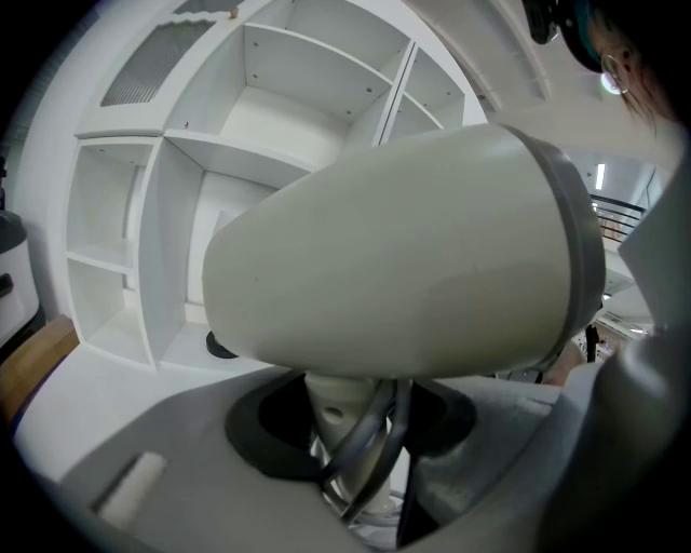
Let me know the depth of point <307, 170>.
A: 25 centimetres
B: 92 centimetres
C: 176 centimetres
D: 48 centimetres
A
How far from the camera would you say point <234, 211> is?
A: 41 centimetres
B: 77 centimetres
A
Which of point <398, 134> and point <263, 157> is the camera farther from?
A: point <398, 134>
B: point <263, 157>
A
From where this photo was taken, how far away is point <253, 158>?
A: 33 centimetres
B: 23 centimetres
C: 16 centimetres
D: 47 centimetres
B
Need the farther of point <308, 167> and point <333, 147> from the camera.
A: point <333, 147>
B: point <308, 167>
A
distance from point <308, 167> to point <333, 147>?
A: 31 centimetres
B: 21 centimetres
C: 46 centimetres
A
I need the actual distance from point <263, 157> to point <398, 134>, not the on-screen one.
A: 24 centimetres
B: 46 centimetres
B
